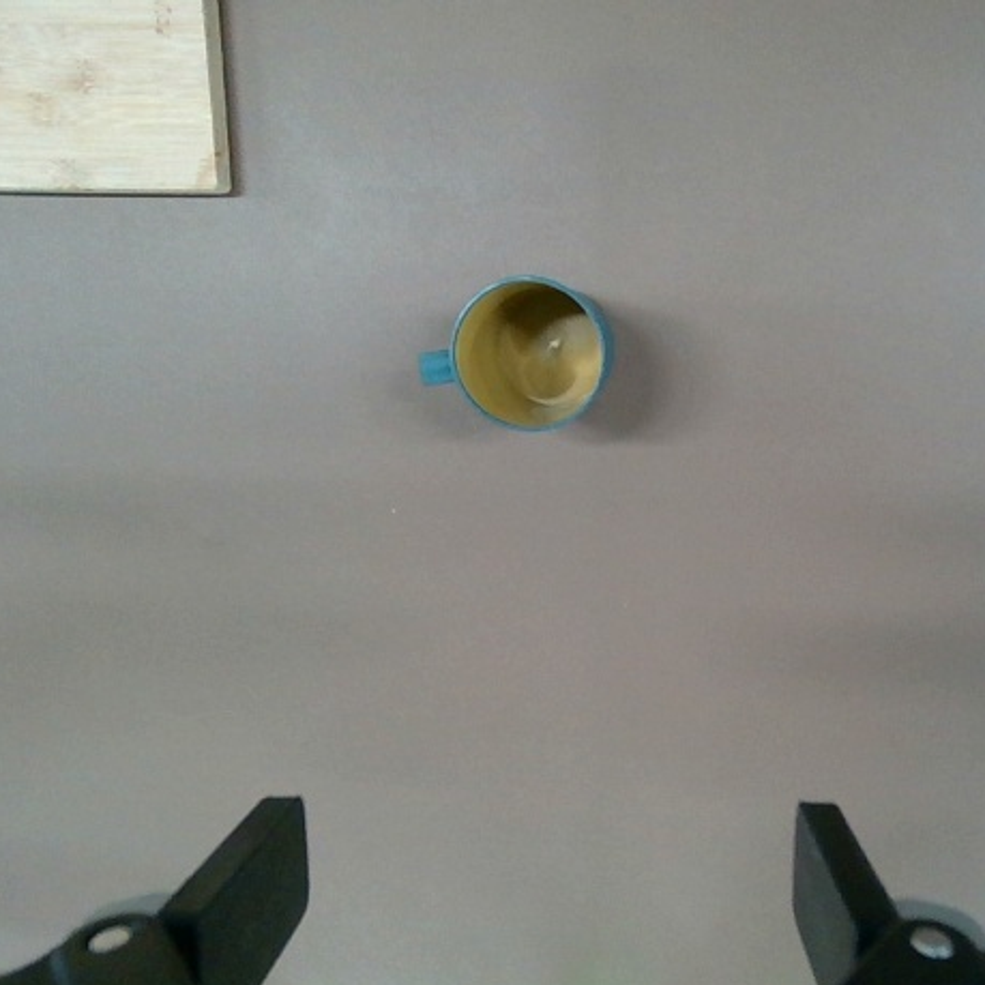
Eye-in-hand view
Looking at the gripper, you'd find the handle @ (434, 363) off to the left in this shot.
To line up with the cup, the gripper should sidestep left.
